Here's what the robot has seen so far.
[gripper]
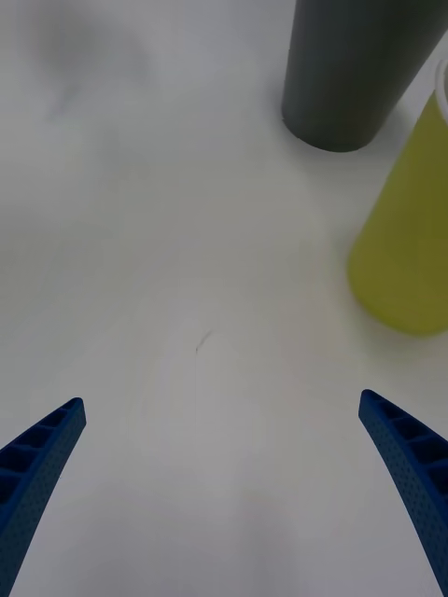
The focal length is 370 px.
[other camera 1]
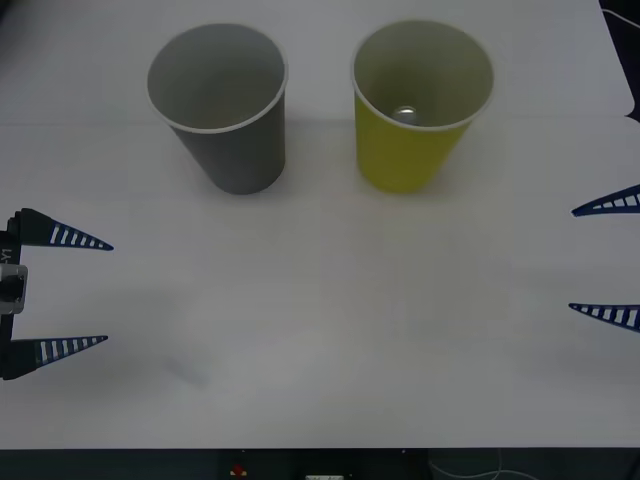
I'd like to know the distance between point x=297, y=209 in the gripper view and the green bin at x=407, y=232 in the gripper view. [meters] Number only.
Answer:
0.191
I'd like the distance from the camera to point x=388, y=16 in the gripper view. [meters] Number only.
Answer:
0.365
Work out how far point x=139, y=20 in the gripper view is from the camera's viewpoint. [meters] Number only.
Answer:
0.642
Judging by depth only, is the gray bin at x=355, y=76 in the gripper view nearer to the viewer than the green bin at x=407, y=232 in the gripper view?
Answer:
no
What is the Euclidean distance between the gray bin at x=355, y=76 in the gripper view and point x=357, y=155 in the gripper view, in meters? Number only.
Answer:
0.130
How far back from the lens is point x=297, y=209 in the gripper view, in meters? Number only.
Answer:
0.486
